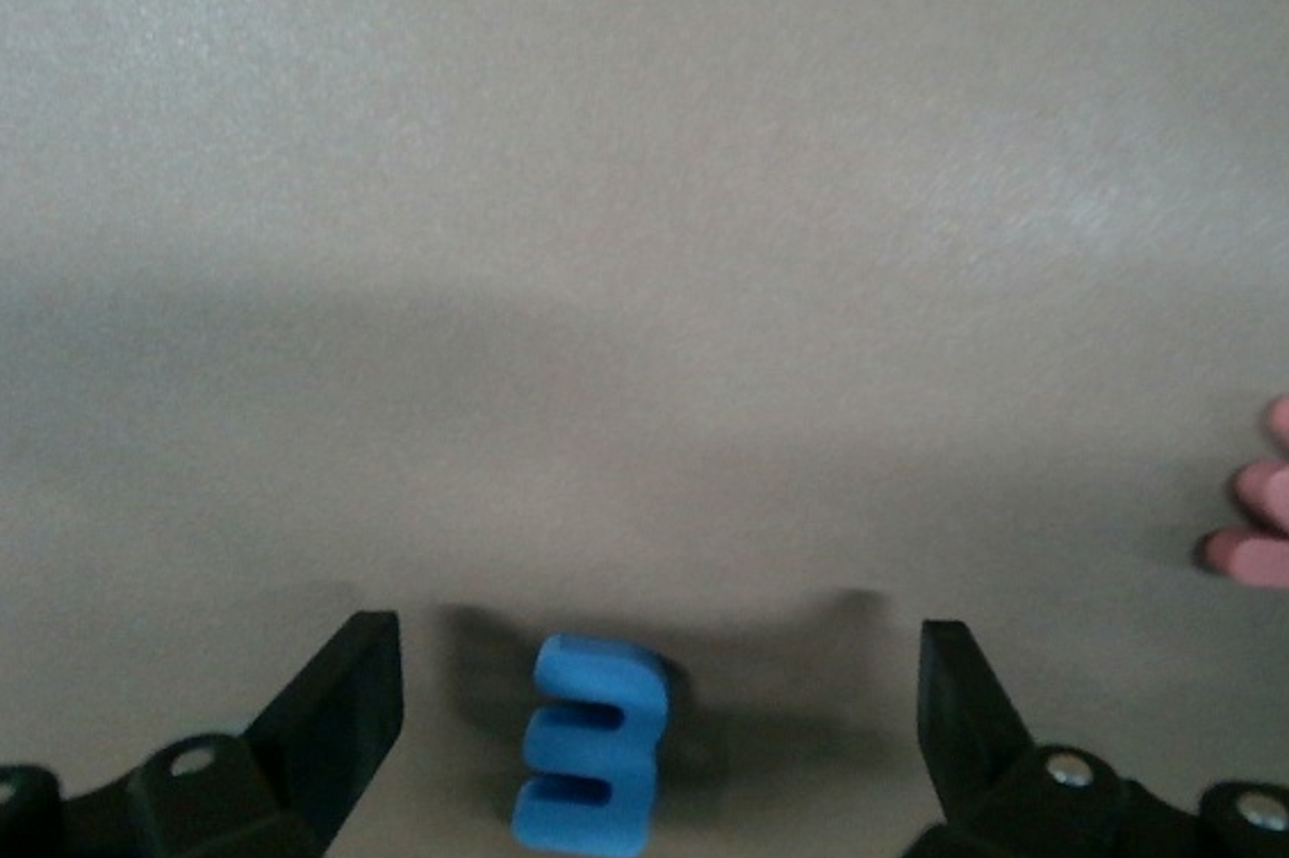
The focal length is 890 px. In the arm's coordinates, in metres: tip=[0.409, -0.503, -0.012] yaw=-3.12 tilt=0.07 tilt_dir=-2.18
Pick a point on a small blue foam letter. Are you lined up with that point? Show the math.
Small blue foam letter: at (590, 745)
Spot straight below the gripper: (662, 661)
Offset right in the image ≈ -0.012 m
Offset up in the image ≈ -0.010 m
Image right, in the arm's axes = (cos(yaw), sin(yaw)) = (cos(-3.12), sin(-3.12)) = (-1.000, -0.022)
Image up, in the arm's axes = (-sin(yaw), cos(yaw)) = (0.022, -1.000)
Move = offset right * image right + offset up * image up = -0.012 * (-1.000, -0.022) + (-0.010) * (0.022, -1.000) = (0.012, 0.010) m
Goal = tip + move = (0.409, -0.503) + (0.012, 0.010) = (0.421, -0.493) m
Distance to move = sqrt(0.012^2 + 0.010^2) = 0.016 m
Lined up (within 0.02 m)? 0.016 < 0.02, so yes
